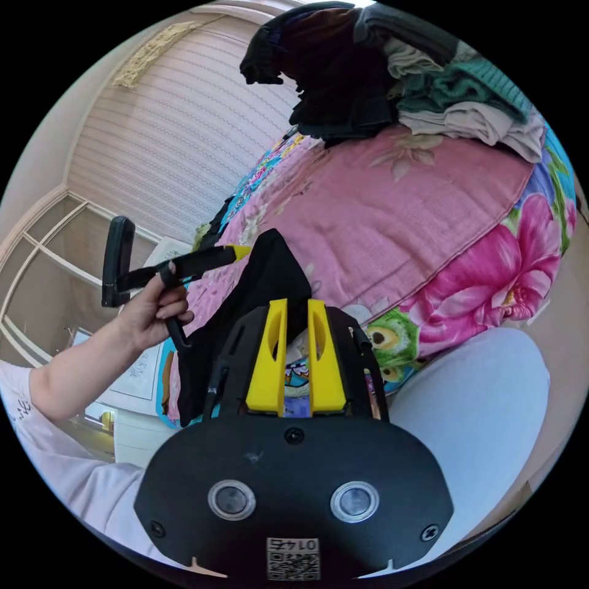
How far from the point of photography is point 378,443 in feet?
0.13

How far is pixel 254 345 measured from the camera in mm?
82

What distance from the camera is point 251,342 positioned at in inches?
3.29

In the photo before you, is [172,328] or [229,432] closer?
[229,432]

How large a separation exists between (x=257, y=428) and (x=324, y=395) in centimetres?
2.8

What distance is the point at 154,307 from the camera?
0.19 m

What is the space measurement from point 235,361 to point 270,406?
27mm

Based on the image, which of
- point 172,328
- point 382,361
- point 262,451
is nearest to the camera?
point 262,451

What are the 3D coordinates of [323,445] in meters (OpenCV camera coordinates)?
(0.009, 0.044, 0.040)

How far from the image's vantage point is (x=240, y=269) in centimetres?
44.0

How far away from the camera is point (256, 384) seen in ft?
0.21

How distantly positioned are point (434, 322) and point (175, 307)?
29.8 cm

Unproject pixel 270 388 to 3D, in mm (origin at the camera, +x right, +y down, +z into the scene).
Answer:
(-9, 36, 64)

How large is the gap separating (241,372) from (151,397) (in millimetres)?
1685

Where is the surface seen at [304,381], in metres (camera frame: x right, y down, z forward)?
(0.015, 0.104, 0.201)

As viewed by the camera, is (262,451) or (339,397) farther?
(339,397)

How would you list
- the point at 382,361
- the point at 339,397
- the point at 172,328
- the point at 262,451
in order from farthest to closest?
the point at 172,328 > the point at 382,361 > the point at 339,397 > the point at 262,451

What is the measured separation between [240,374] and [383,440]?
2.37 inches

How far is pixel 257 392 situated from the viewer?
0.06 metres

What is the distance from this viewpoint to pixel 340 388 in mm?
63

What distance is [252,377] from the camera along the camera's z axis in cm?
6.8

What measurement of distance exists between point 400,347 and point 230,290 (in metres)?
0.41
